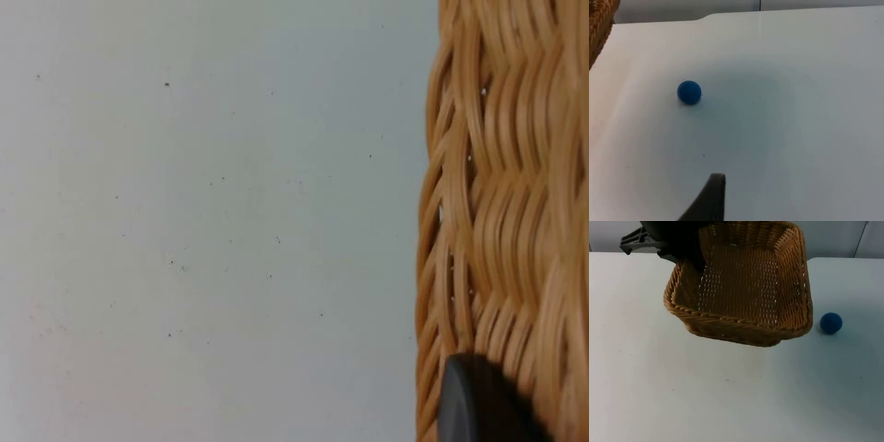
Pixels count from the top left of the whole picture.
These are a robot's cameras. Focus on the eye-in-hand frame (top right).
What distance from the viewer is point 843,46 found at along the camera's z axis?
2.032 ft

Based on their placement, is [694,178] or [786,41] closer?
[694,178]

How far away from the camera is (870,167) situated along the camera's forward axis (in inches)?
16.38

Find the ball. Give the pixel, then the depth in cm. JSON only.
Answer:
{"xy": [689, 92], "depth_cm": 48.7}

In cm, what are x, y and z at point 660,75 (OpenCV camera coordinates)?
(-15.2, -8.7, 57.0)

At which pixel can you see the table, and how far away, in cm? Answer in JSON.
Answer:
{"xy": [796, 116], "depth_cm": 48.8}

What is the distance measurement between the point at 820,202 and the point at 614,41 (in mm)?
561

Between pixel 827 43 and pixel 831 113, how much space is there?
0.694 ft

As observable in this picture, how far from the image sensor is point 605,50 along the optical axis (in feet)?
2.077

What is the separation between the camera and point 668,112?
503 millimetres

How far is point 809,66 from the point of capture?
22.66 inches

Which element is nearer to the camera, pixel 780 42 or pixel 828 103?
pixel 828 103

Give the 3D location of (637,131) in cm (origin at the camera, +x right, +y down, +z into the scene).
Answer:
(-16.5, 2.1, 47.6)

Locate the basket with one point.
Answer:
(600, 23)

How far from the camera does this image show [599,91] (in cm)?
54.3

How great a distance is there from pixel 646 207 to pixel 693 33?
0.433 metres

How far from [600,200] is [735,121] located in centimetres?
23.4

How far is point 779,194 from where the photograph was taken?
0.392m

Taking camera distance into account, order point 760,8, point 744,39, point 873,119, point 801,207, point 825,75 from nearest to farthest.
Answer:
point 801,207, point 873,119, point 825,75, point 744,39, point 760,8

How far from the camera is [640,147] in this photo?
45.4 centimetres
